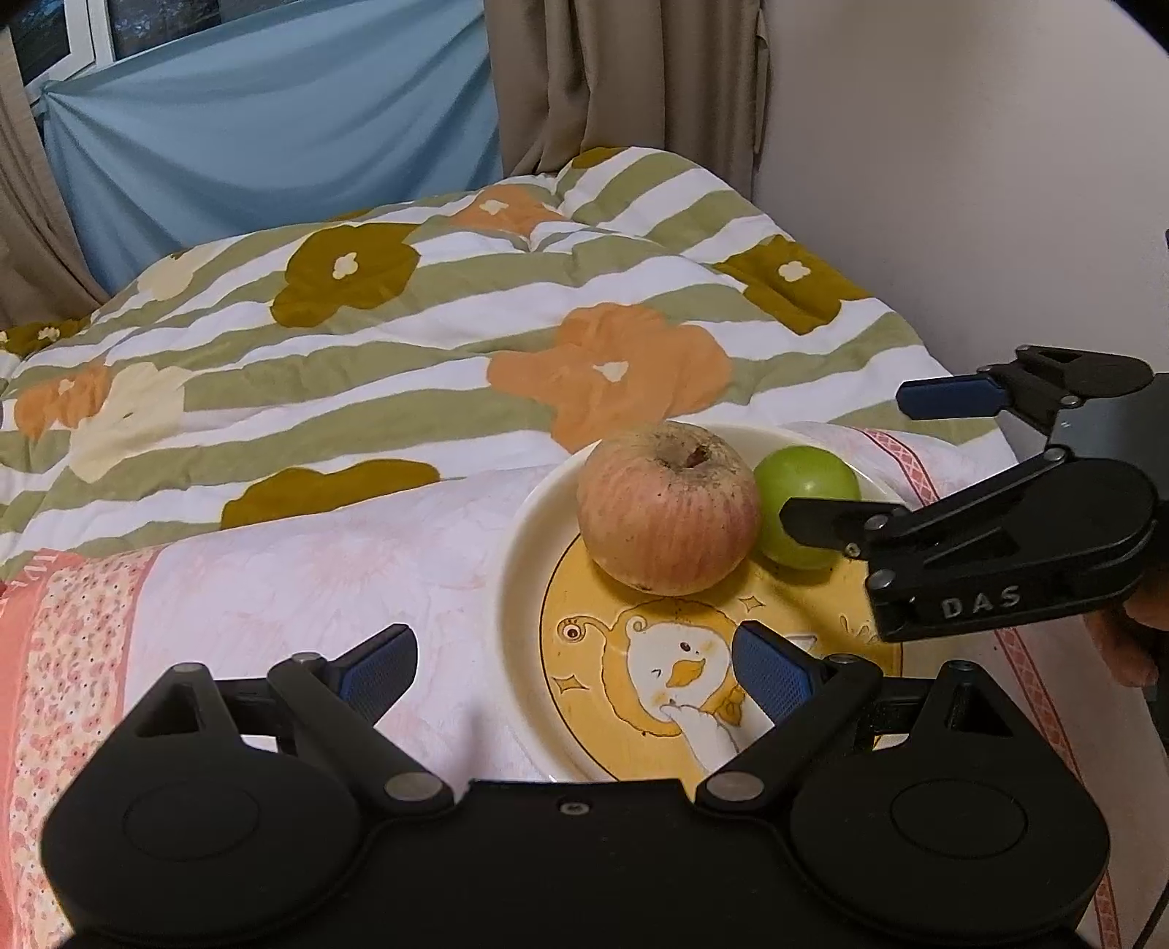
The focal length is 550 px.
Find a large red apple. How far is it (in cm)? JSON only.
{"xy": [667, 502], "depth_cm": 18.8}
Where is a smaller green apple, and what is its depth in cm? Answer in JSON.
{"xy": [801, 469], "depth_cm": 21.6}
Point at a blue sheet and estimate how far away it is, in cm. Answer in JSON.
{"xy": [306, 110], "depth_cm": 90.4}
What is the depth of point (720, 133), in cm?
106.6
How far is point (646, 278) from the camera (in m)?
0.690
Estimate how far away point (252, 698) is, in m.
0.088
